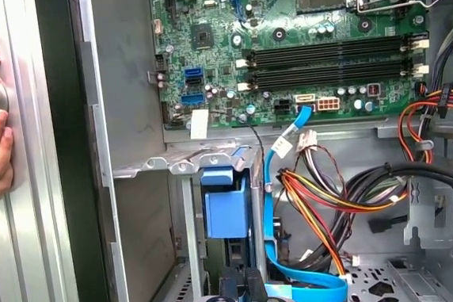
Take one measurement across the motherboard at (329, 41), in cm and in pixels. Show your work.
True size ~ 23.8 cm
Opposite edges: (155, 47), (425, 39)
Apparent size = sqrt((425 - 155)**2 + (47 - 39)**2) = 270 px
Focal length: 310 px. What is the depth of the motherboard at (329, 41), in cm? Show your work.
Depth = focal length * true size / apparent size = 310 * 23.8 / 270 = 27.3 cm
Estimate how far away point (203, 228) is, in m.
0.186
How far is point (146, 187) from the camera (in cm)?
27.8
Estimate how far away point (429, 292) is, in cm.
26.5
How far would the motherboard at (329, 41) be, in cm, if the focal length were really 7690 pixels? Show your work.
Depth = focal length * true size / apparent size = 7690 * 23.8 / 270 = 677.9 cm
